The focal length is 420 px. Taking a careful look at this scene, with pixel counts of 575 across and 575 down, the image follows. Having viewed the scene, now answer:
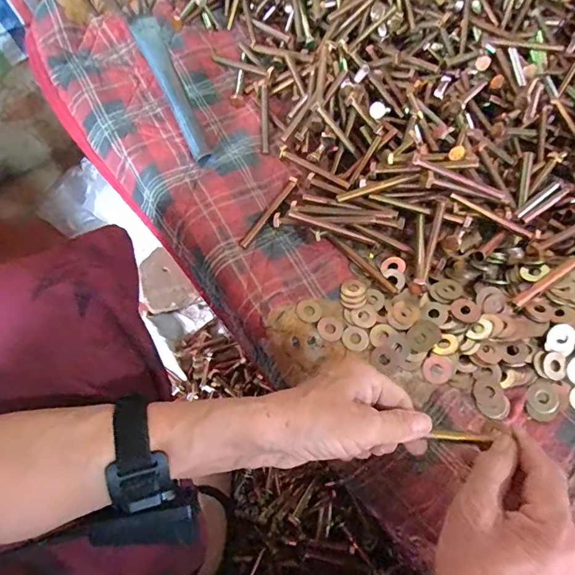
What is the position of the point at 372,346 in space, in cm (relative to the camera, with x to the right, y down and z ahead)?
(7.9, 5.5, 39.1)

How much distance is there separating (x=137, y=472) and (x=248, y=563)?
44.1 centimetres

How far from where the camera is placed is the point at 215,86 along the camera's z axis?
55.3 centimetres

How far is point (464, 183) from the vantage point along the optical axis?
1.397 feet

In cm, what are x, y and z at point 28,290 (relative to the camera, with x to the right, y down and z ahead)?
(-17.9, 0.2, 29.2)

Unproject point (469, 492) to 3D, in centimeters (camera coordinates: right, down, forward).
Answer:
(11.5, 12.9, 26.6)

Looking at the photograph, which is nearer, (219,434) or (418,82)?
(219,434)

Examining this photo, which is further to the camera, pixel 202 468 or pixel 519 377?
pixel 519 377

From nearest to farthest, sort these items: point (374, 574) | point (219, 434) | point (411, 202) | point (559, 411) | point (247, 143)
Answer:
point (219, 434) < point (559, 411) < point (411, 202) < point (247, 143) < point (374, 574)

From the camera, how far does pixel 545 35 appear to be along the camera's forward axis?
55.9 cm

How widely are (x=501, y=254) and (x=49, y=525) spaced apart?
44.6cm

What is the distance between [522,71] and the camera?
504 mm

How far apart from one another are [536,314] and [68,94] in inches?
23.02

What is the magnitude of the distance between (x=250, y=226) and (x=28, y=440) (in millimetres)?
276

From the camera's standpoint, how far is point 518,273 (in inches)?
16.31

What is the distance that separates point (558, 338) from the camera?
380 mm

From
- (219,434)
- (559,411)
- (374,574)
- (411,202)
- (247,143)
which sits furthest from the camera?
(374,574)

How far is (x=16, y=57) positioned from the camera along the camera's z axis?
0.826 metres

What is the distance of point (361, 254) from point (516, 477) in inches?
9.63

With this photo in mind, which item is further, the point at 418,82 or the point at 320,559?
the point at 320,559

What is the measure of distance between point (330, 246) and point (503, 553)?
0.970ft

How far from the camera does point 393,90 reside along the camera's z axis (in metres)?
0.542

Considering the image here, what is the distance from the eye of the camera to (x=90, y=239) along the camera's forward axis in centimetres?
36.0
